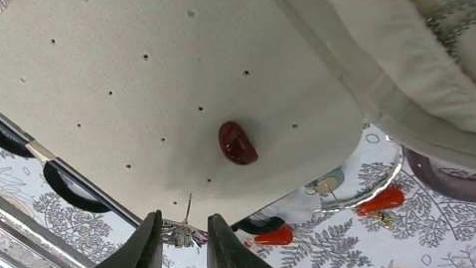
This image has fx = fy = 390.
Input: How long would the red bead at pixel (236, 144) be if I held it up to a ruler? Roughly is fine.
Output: 16 millimetres
